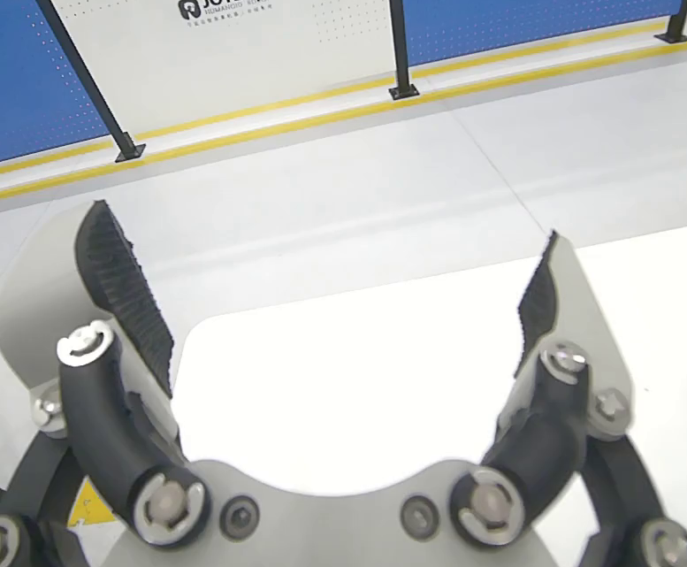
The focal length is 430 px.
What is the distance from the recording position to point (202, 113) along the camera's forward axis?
2.105 m

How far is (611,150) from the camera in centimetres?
149.7

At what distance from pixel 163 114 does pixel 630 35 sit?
248.6cm

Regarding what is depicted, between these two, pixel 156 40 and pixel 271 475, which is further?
pixel 156 40

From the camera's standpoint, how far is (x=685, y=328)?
38.5cm

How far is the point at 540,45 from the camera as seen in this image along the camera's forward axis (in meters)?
1.984

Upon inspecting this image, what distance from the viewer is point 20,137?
2.073 metres

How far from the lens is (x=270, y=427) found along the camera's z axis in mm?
408

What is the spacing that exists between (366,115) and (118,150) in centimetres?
134.0

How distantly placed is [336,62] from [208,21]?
62.5 centimetres

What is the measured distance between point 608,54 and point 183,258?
87.09 inches

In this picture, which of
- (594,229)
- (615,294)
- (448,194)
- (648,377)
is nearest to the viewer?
(648,377)

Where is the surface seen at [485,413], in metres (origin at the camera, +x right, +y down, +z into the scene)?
(0.122, 0.110, 0.377)

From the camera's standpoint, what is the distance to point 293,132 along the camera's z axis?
77.21 inches

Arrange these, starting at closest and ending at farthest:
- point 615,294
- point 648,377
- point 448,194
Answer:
point 648,377 → point 615,294 → point 448,194

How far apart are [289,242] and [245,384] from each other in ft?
3.652

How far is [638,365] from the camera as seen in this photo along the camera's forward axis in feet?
1.225

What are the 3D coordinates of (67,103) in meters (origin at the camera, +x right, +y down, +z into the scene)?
(-1.389, -0.889, 1.978)

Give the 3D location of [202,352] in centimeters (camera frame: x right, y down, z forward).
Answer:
(-15.6, 7.5, 48.0)

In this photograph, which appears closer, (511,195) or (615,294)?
(615,294)

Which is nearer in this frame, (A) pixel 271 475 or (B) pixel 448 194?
(A) pixel 271 475

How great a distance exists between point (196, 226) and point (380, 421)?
1.460 meters

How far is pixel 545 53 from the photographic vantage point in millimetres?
1993
